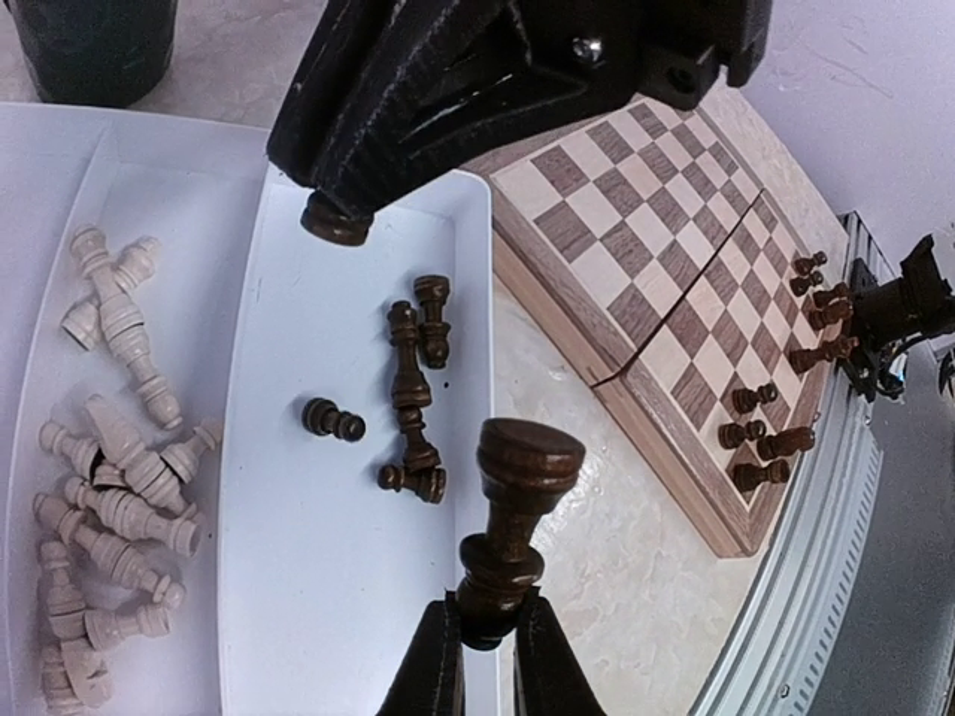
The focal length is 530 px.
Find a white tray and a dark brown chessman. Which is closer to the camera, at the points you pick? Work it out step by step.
White tray: pixel (333, 563), depth ≈ 19.8 cm
Dark brown chessman: pixel (433, 290), depth ≈ 24.2 cm
Comparison: 19.8 < 24.2
Closer to the camera: white tray
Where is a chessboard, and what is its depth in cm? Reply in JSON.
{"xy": [648, 249], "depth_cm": 30.3}
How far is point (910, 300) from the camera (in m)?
0.41
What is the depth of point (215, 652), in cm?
16.6
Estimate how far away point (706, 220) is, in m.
0.34
